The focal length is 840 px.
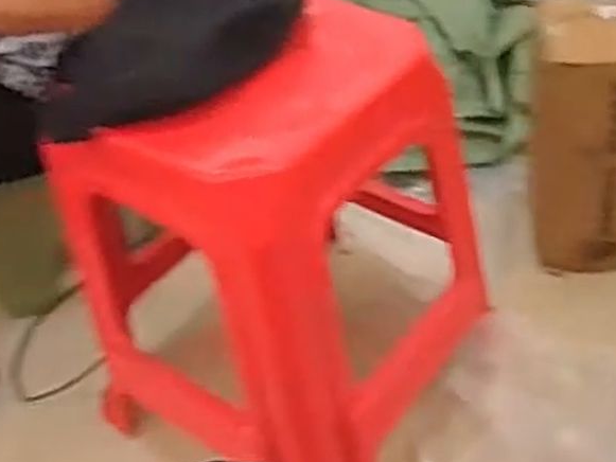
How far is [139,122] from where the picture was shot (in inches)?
29.82

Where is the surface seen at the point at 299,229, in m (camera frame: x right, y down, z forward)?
(-0.004, -0.002, 0.742)

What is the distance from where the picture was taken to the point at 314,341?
81.7 cm

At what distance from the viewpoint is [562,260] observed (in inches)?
47.14

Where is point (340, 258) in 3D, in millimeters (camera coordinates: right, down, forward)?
(57, 41, 1322)

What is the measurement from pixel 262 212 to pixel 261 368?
168mm

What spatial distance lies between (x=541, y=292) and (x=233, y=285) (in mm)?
631

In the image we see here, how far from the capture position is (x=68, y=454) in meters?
1.16

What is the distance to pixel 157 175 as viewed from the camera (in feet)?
2.47

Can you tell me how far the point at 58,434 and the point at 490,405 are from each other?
0.56 metres

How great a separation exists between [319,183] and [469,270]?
0.32 m

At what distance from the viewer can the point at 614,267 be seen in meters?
1.13

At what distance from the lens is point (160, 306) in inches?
47.12

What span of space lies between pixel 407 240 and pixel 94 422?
48.9cm

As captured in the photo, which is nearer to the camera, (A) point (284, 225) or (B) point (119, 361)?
(A) point (284, 225)

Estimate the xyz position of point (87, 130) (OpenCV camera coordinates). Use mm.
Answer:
(-185, -89, 768)

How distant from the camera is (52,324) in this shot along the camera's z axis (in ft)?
4.21

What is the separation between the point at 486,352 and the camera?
3.418ft

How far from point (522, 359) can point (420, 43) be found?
43.2 cm
